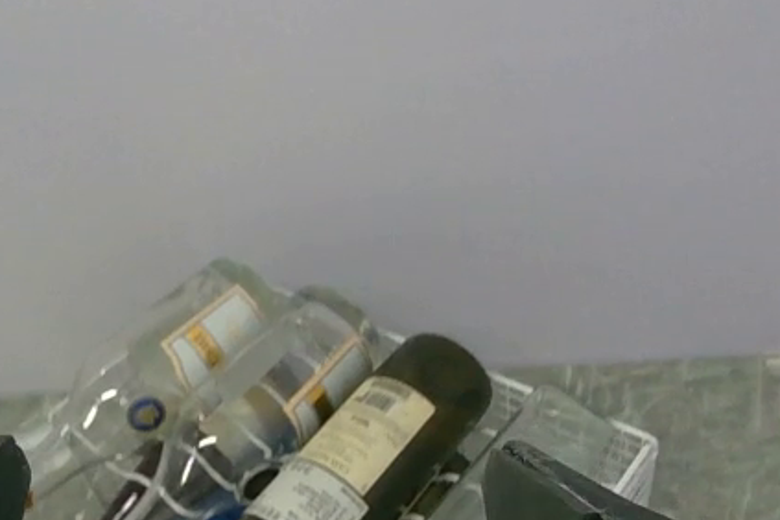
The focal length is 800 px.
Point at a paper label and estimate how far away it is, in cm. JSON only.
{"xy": [375, 423], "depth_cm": 48.8}
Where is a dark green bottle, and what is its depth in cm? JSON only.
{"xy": [319, 519], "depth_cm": 45.2}
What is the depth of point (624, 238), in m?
0.646
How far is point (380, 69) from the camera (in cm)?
58.1
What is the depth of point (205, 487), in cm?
52.0
